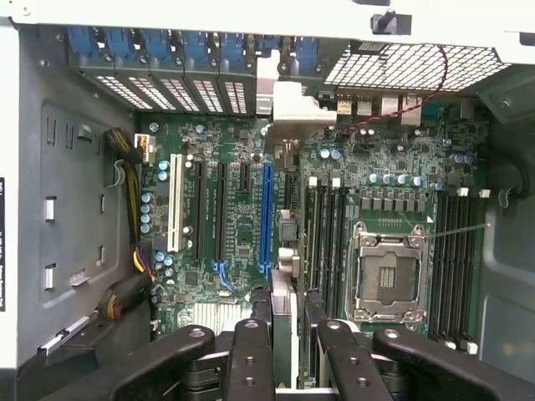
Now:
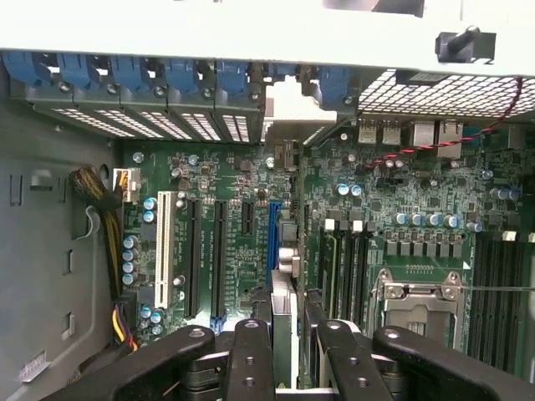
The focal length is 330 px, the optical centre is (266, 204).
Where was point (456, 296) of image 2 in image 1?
[421, 245]
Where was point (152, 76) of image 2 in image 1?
[173, 50]
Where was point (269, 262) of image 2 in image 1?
[263, 215]
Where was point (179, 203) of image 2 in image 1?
[188, 164]
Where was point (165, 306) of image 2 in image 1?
[176, 250]
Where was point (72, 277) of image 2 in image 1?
[103, 218]
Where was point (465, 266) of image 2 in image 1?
[428, 220]
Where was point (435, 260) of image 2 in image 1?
[403, 214]
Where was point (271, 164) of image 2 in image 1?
[264, 133]
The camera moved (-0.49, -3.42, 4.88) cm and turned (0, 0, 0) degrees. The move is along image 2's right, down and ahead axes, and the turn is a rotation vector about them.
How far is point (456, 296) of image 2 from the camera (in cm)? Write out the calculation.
Same point in image 1: (421, 245)
Lens distortion: small
With the camera's turn undone = (421, 245) rotated by (0, 0, 0) degrees = (421, 245)
Shift in y = 245 - 296 = -51 px
Pixels from centre = 245 - 204 = 41 px
Depth = (focal length * move down - pixels from centre * move ahead) / shift = (330 * (-3.42) - 41 * 4.88) / (-51) = (-1128.6 - 200.08) / (-51) = -1328.68 / (-51) = 26.1 cm
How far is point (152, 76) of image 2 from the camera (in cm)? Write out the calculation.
Same point in image 1: (173, 50)
Lens distortion: small
With the camera's turn undone = (173, 50) rotated by (0, 0, 0) degrees = (173, 50)
Shift in y = 50 - 76 = -26 px
Pixels from centre = 50 - 204 = -154 px
Depth = (focal length * move down - pixels from centre * move ahead) / shift = (330 * (-3.42) - (-154) * 4.88) / (-26) = (-1128.6 - (-751.52)) / (-26) = -377.08 / (-26) = 14.5 cm
